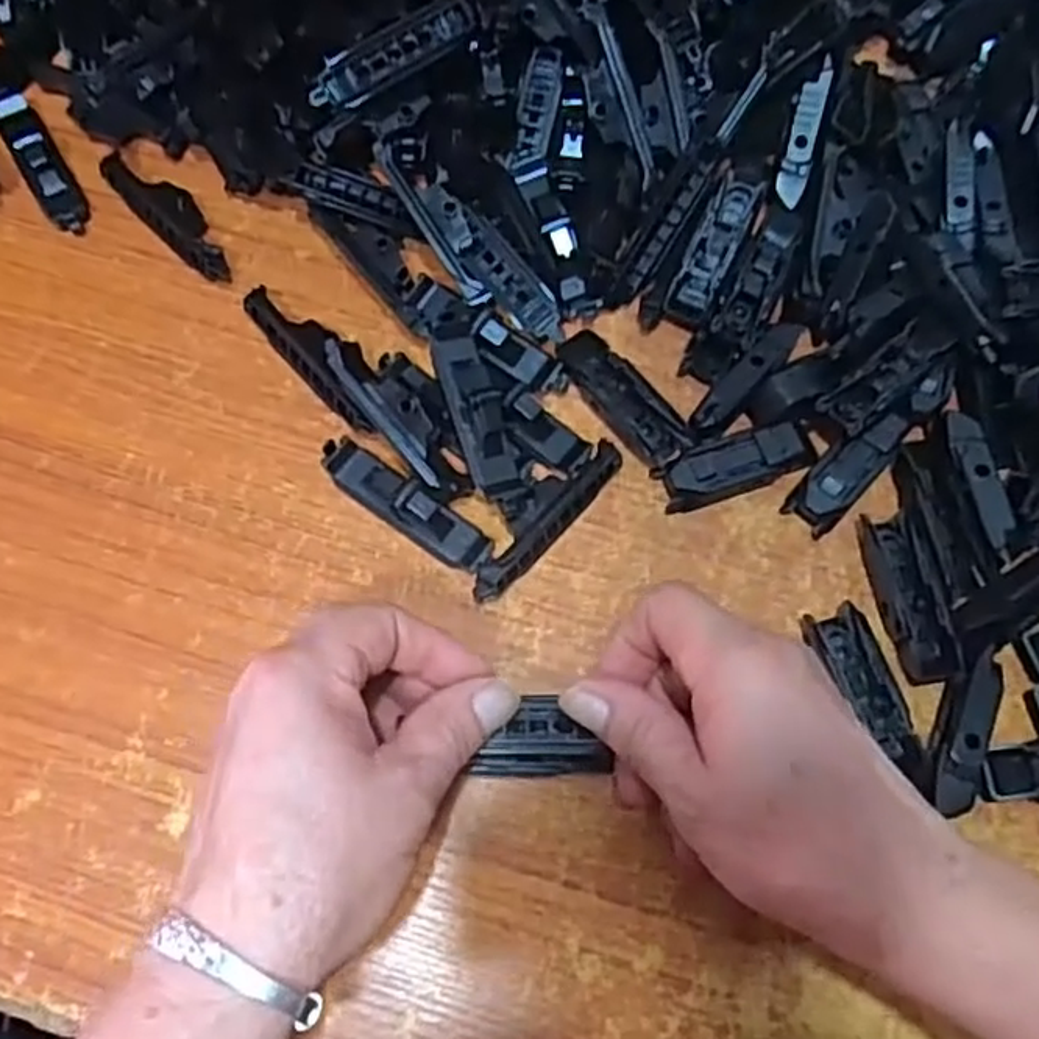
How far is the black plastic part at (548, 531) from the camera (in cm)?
37.2
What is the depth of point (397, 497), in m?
0.366
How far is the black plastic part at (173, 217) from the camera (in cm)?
42.3
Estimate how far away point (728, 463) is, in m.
0.383
